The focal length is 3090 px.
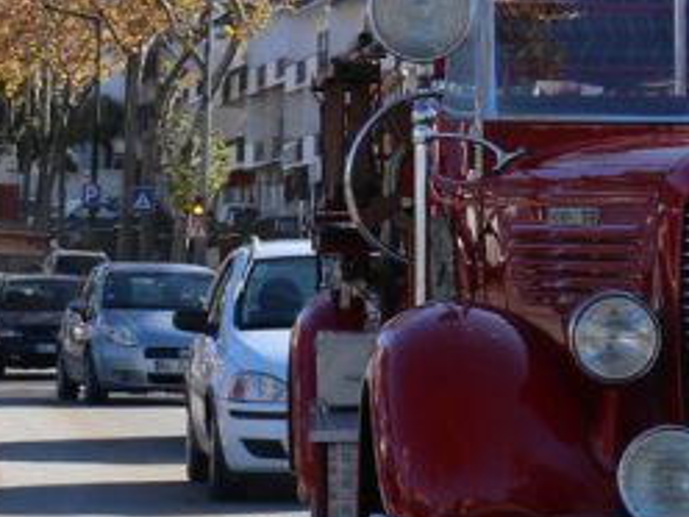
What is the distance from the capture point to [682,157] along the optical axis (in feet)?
26.3

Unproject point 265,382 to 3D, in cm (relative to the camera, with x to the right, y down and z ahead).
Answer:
(-43, 68, 1709)

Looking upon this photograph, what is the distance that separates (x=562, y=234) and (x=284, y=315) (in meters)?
10.1

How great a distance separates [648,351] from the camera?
295 inches

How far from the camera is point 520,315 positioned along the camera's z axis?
8.27m

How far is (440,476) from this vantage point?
753cm

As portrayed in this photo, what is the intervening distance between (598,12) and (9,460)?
13.1 metres

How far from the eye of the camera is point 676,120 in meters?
8.89

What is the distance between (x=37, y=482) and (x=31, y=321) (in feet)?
65.6

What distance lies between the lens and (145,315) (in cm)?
2911

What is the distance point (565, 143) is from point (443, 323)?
3.75ft

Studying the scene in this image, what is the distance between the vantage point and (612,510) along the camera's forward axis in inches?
295

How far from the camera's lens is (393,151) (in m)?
10.1

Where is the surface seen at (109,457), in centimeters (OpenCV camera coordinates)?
(-163, 139, 2209)

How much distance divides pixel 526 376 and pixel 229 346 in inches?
385

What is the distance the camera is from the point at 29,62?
8060 centimetres

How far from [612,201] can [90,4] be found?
216 ft

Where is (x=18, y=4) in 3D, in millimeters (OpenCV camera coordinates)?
(-7834, -6156, 75751)
